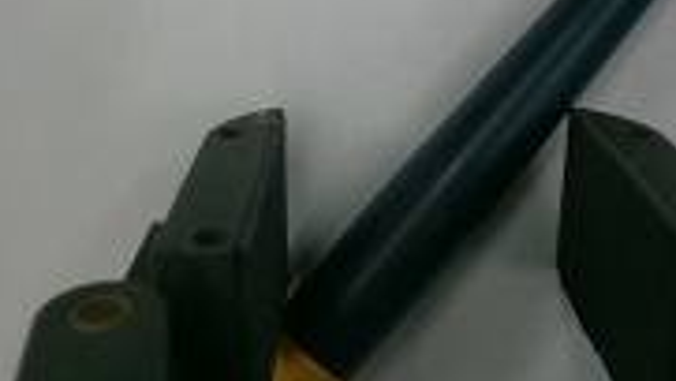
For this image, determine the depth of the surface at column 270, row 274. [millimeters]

~85 millimeters

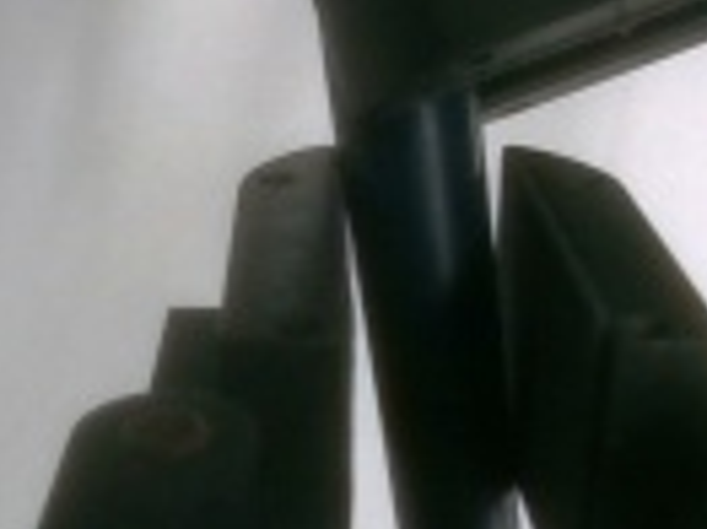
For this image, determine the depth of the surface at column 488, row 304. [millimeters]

~90 millimeters

